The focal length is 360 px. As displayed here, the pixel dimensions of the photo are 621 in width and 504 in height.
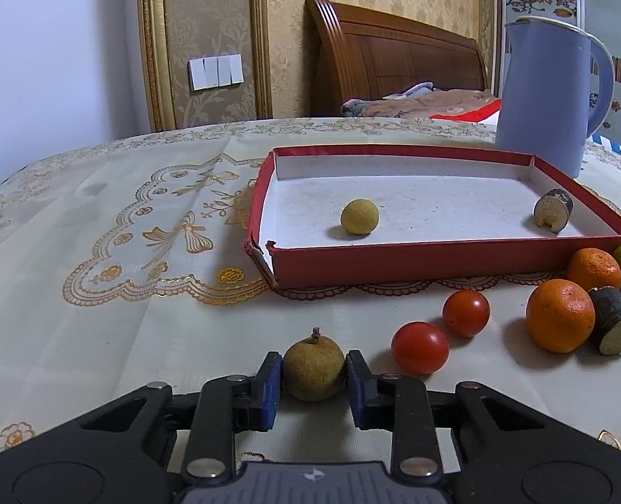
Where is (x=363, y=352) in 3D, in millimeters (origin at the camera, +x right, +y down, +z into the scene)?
(27, 51, 177)

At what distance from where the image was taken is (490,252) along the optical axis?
0.683ft

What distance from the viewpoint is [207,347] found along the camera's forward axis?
18.0 centimetres

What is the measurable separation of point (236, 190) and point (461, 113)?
4.065 ft

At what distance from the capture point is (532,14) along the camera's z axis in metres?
2.44

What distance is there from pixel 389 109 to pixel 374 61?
0.35 meters

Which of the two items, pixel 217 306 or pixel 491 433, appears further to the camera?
pixel 217 306

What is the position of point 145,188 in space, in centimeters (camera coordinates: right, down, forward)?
(-18.8, -7.5, 38.2)

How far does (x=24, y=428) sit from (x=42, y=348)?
61mm

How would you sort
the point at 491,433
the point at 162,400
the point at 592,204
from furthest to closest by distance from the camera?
the point at 592,204 > the point at 162,400 > the point at 491,433

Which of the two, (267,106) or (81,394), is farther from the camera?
(267,106)

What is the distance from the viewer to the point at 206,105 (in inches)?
36.66

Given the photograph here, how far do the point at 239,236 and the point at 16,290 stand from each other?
0.20m

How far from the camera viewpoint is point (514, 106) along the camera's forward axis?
434 millimetres

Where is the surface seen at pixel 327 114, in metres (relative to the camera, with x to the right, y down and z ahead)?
(0.062, -0.498, 1.241)

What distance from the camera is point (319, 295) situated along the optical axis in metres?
0.22

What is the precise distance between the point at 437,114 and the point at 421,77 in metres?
0.57

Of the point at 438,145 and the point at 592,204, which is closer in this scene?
the point at 592,204

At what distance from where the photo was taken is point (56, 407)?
13.8 centimetres

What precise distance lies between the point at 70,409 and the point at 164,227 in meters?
0.19

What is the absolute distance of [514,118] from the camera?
0.44 m

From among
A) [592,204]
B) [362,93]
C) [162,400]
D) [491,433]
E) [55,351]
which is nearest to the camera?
[491,433]

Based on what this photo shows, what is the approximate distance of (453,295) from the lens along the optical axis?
185 millimetres
